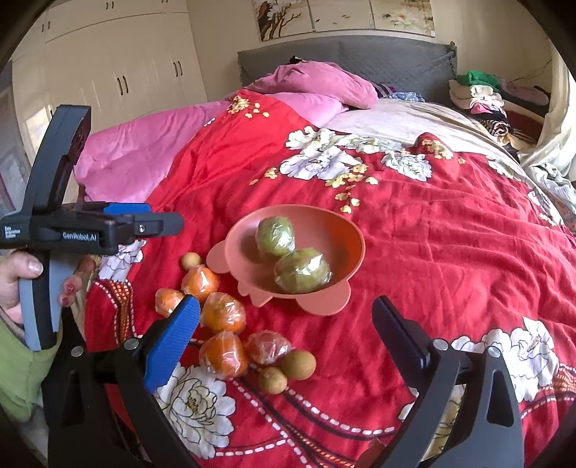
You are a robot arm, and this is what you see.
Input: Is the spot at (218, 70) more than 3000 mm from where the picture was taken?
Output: no
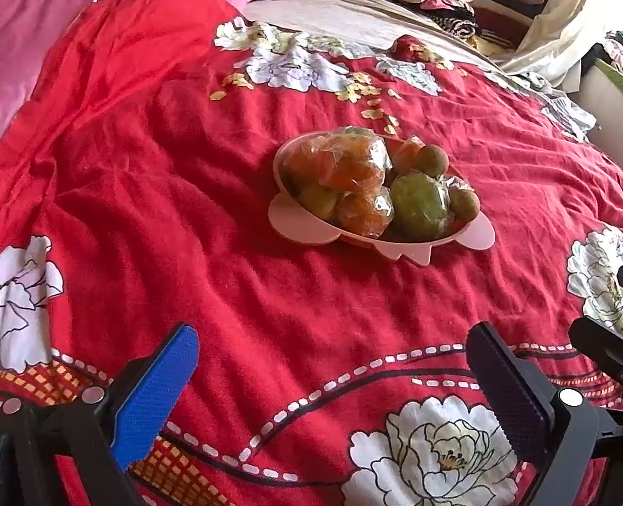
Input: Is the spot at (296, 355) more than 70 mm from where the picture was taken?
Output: yes
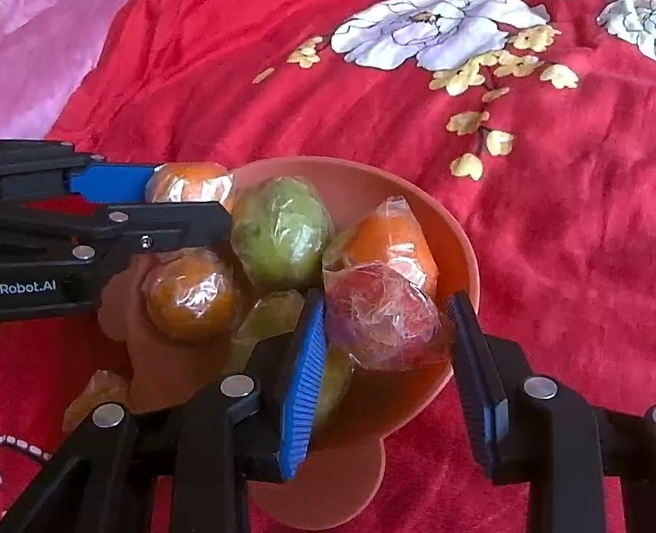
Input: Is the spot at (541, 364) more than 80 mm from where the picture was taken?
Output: yes
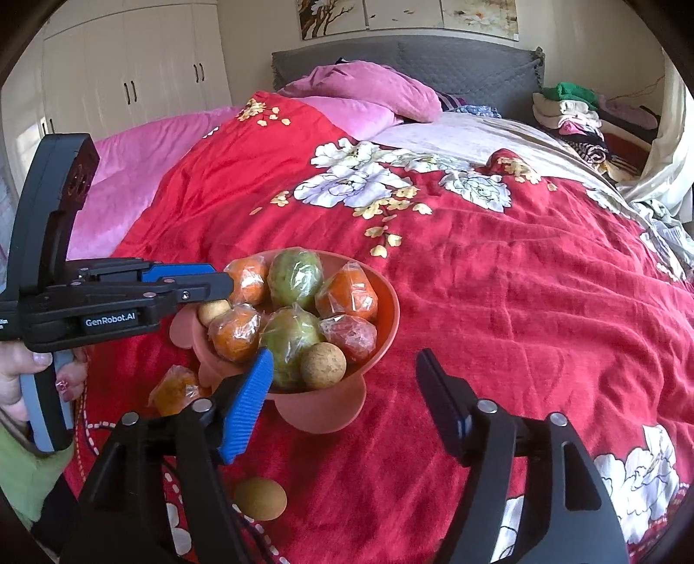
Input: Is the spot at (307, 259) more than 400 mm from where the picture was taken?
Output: no
